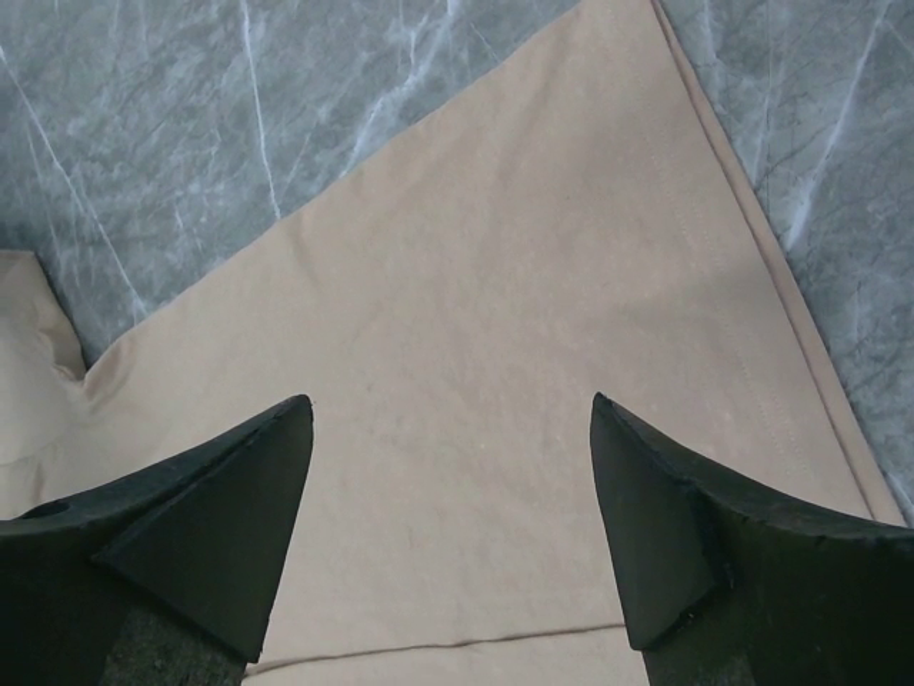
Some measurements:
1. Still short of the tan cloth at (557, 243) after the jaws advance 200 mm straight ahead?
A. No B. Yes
A. No
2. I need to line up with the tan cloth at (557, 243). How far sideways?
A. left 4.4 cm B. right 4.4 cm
B. right 4.4 cm
